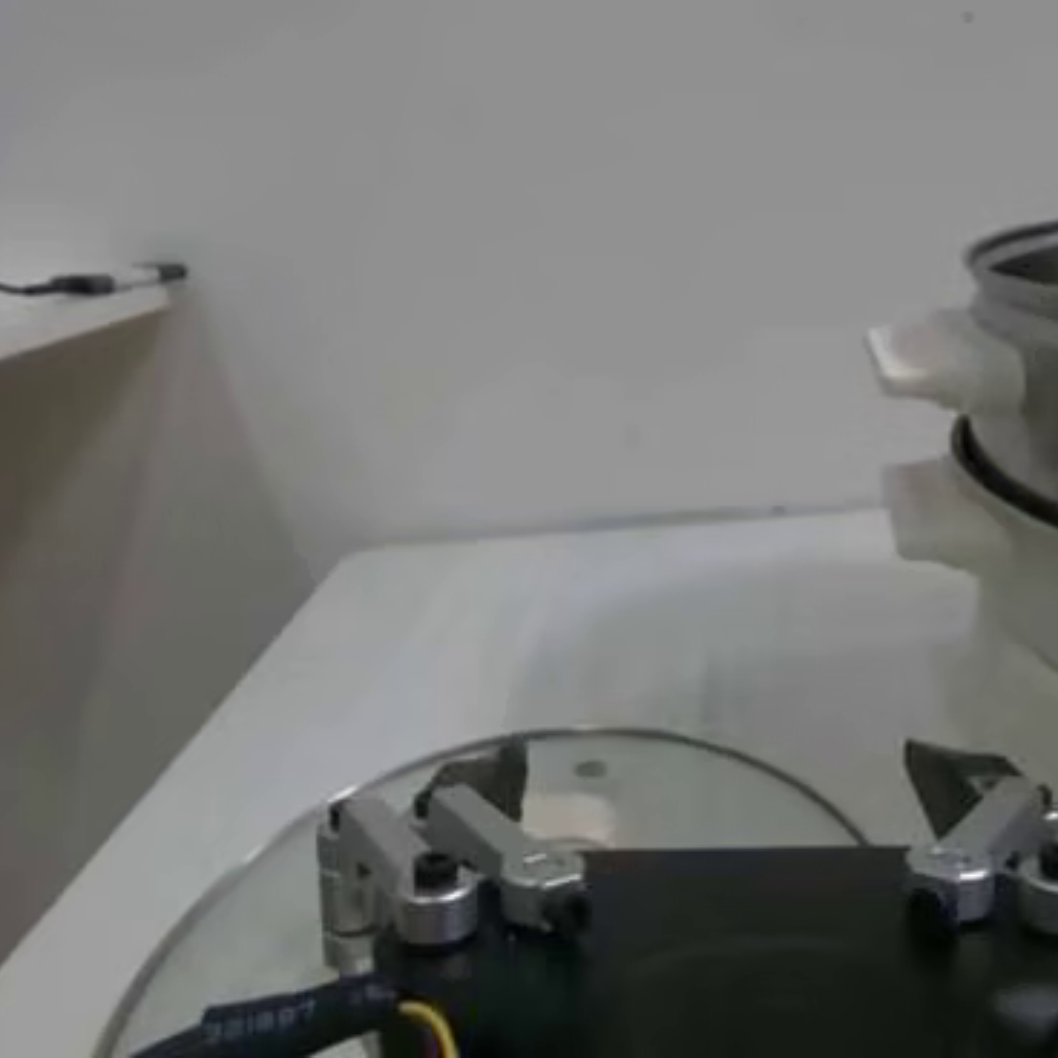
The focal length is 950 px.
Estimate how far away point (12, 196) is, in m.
0.648
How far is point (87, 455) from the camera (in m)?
0.715
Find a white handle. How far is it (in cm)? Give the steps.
Position in the image: (944, 360)
Endpoints: (872, 360), (1022, 360)
Span in pixels = 1022 - 872 = 150 px
Actual span ≈ 5.1 cm
Depth = focal length × actual span / span in pixels = 950 × 5.1 / 150 = 32.3 cm
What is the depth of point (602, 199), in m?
0.632
